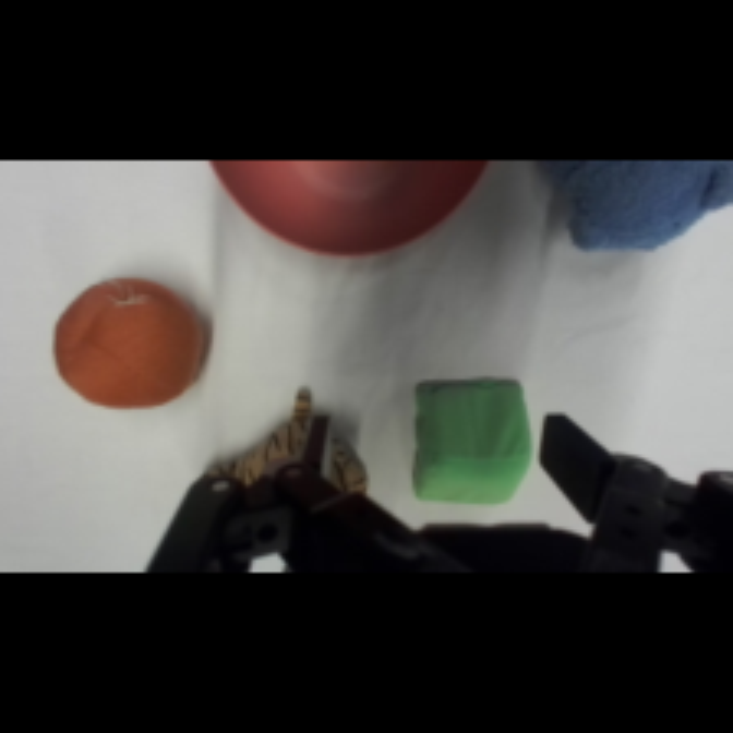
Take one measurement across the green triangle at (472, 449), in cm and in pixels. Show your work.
Real size ≈ 9.3 cm
Edges: (472, 381), (472, 502)
Apparent size = 502 − 381 = 121 px
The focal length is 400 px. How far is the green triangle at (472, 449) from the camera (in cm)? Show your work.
Depth = focal length × real size ÷ apparent size = 400 × 9.3 ÷ 121 = 30.7 cm
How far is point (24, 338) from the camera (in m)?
0.321
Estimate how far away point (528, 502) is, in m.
0.345
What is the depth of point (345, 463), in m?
0.319
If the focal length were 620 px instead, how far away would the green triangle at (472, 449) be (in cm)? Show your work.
Depth = focal length × real size ÷ apparent size = 620 × 9.3 ÷ 121 = 47.7 cm
